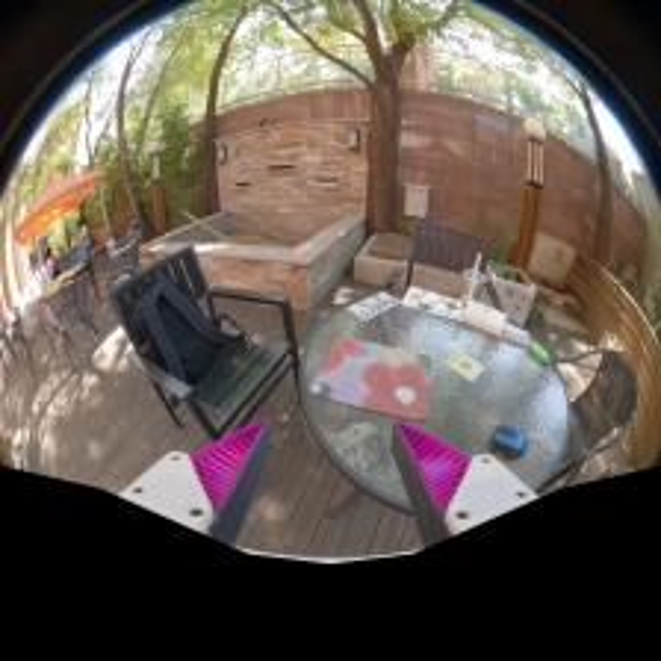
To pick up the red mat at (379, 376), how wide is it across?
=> 25.5 cm
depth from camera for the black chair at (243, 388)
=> 93.8 cm
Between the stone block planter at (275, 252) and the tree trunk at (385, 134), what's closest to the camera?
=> the stone block planter
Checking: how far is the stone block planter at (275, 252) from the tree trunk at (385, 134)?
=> 210.3 cm
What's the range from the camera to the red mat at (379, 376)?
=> 58.0 cm
